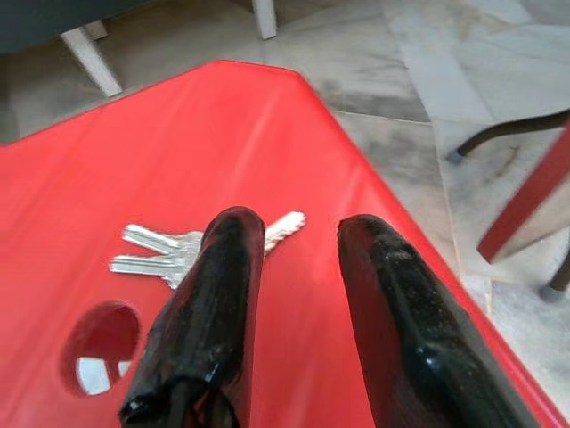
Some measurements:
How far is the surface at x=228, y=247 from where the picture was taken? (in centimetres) Roughly 7.1 cm
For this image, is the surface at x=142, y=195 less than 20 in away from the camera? Yes
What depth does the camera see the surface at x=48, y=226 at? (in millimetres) Roughly 164 mm
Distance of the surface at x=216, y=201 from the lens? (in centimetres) Roughly 16.0 cm
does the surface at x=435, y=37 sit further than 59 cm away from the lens Yes
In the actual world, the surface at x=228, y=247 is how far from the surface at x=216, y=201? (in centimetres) Roughly 9.2 cm
